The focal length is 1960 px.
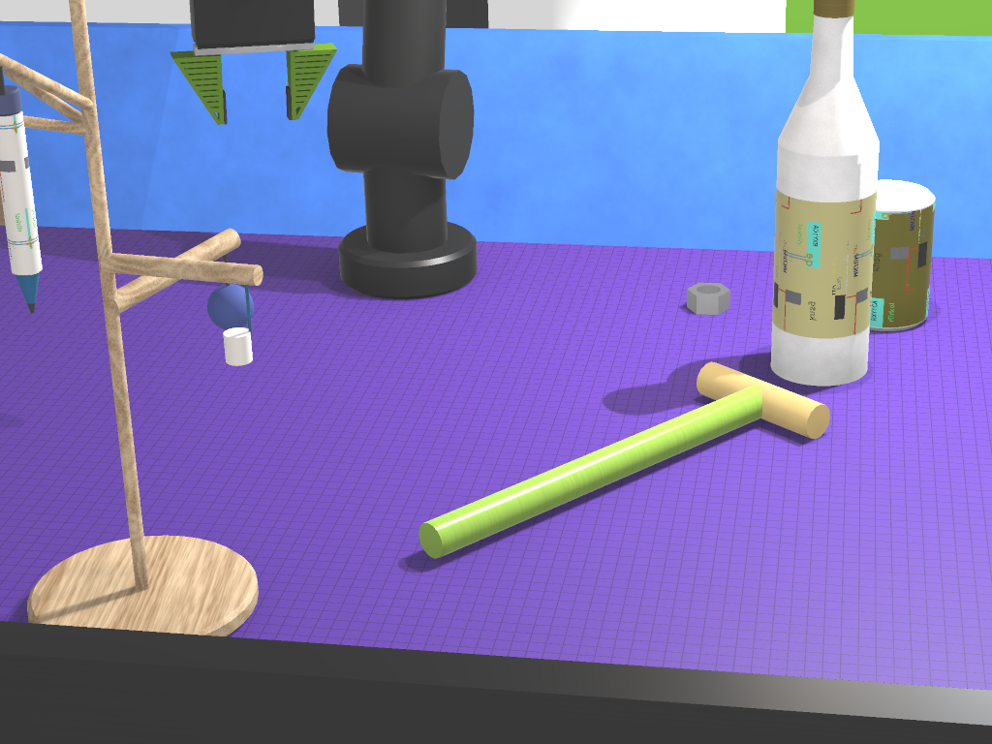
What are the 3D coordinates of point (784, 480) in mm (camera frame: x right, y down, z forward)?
(203, 77, 1379)

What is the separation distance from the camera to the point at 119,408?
3.879ft

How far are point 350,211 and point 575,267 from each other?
0.390 meters

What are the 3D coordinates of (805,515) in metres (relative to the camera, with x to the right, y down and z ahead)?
(0.210, 0.098, 1.331)

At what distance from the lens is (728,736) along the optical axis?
617 millimetres

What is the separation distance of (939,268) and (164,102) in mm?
836

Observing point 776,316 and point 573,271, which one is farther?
point 573,271

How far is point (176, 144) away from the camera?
2.092 metres

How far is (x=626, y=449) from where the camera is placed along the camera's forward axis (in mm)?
1378

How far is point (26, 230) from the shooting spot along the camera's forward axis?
983mm

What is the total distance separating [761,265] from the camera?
177.4 cm

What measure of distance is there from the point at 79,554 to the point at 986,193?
3.497 ft

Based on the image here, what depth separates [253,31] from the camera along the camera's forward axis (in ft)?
4.554

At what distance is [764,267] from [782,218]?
0.899ft

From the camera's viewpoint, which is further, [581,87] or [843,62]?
[581,87]

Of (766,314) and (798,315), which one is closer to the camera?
(798,315)

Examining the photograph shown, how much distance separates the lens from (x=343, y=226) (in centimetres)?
209.7
